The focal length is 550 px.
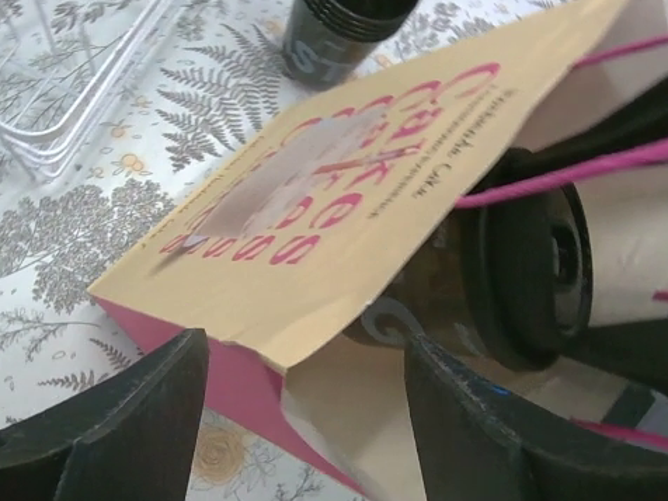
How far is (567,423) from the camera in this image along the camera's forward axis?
0.09 m

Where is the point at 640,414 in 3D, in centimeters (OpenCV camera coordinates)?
(29.5, 15.8, 53.2)

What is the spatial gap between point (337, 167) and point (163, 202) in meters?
0.22

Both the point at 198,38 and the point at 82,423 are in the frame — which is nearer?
the point at 82,423

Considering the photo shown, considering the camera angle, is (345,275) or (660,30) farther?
(660,30)

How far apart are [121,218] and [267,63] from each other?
0.19 meters

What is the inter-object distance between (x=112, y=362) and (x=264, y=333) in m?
0.27

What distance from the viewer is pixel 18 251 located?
1.218 ft

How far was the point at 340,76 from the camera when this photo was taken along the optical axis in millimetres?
468

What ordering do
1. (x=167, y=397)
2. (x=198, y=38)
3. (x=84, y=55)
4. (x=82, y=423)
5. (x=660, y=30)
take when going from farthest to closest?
(x=198, y=38) → (x=84, y=55) → (x=660, y=30) → (x=167, y=397) → (x=82, y=423)

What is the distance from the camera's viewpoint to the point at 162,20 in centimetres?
45.9

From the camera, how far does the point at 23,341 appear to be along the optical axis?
0.36m

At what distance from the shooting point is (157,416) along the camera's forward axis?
101 mm

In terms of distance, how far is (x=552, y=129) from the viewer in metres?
0.26

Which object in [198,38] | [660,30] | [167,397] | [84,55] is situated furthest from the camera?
[198,38]

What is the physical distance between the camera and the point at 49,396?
13.96 inches

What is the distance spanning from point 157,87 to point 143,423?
1.305 ft

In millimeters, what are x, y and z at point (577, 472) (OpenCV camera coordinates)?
(25, 22, 55)

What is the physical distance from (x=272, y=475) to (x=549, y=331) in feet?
0.87

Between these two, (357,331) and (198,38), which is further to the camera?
(198,38)

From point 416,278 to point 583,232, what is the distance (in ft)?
0.24

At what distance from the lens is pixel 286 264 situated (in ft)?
0.62

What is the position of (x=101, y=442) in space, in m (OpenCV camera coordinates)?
(-0.033, 0.027, 0.075)
